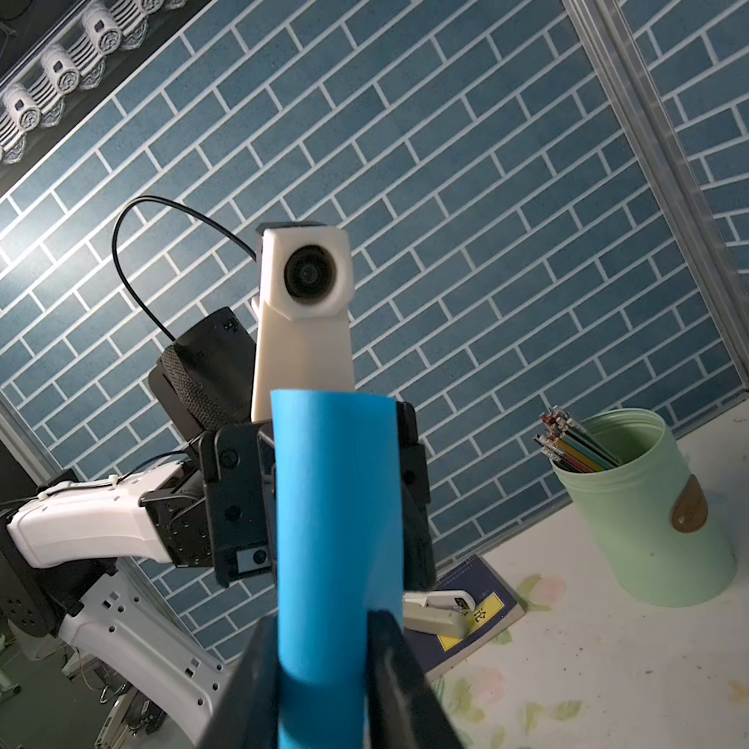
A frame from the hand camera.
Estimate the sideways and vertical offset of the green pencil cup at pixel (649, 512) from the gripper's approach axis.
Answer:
right 30.6 cm, down 18.1 cm
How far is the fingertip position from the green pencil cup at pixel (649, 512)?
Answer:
42.9 cm
